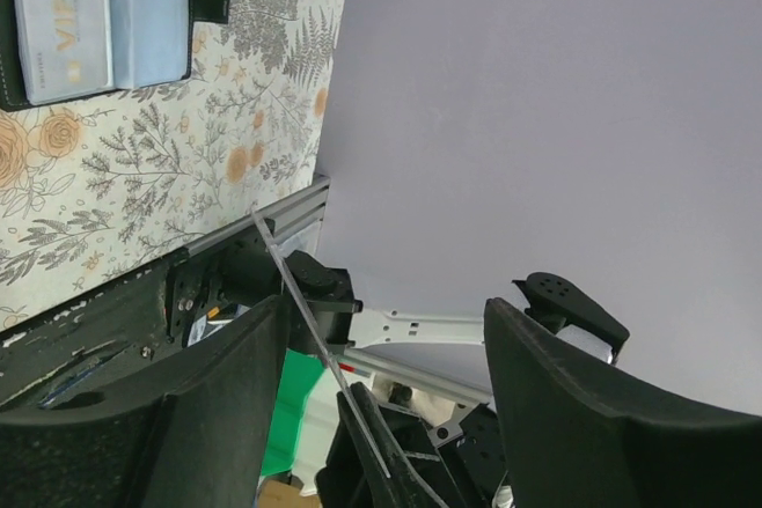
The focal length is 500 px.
In the picture, do the jaws of the gripper sit to the left or to the right of the card holder at pixel (x=209, y=5)?
1. right 2. left
1.
Would the gripper's fingertips be past the card holder at pixel (x=209, y=5) after a 6 inches push forward?
1. No 2. Yes
1.
